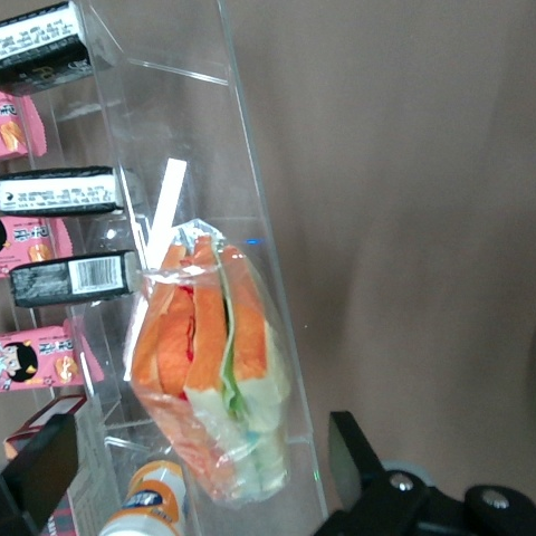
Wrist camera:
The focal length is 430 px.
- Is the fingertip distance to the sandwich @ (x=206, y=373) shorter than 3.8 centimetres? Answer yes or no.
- yes
